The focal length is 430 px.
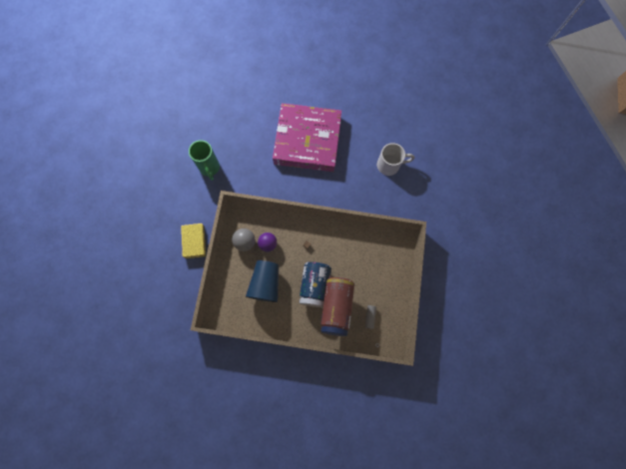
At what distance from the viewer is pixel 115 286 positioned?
124.2cm

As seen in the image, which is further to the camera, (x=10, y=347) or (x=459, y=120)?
(x=459, y=120)

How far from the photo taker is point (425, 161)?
134.7 cm

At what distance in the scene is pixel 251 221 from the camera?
1.291 meters

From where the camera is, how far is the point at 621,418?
1171mm

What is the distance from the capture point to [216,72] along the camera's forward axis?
141.4 centimetres

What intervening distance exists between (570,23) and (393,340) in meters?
1.259

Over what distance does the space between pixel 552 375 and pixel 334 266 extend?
0.681m

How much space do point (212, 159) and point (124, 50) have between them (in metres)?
0.554

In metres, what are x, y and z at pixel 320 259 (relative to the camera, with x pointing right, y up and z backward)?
(0.024, -0.076, -1.264)

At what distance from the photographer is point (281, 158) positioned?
1.295 m

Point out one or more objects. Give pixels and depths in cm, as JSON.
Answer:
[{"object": "mug", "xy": [202, 153], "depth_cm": 130.2}, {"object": "jar", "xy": [337, 306], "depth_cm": 111.5}, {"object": "box", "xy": [307, 137], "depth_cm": 131.2}]

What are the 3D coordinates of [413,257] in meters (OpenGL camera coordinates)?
(0.300, -0.070, -1.269)

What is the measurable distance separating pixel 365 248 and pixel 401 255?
109 millimetres

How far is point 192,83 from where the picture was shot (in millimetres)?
1404

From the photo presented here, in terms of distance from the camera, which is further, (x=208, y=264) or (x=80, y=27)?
(x=80, y=27)

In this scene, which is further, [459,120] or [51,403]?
[459,120]

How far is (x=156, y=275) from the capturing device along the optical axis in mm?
1251
